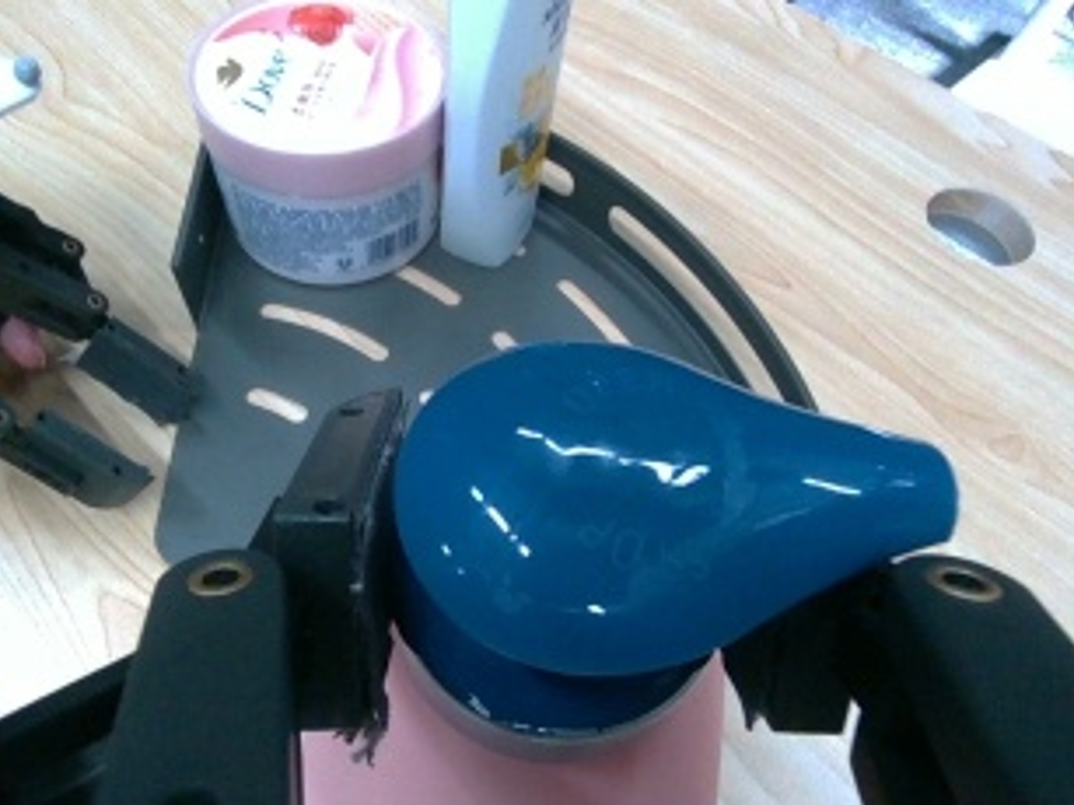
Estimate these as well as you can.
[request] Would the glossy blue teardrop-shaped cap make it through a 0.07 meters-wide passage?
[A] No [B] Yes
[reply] B
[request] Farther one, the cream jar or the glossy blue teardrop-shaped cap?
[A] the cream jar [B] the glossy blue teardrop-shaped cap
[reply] A
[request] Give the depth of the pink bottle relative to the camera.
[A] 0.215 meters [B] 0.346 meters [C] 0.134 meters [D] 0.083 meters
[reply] D
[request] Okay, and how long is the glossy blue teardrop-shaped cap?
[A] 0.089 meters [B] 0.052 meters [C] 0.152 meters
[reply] B
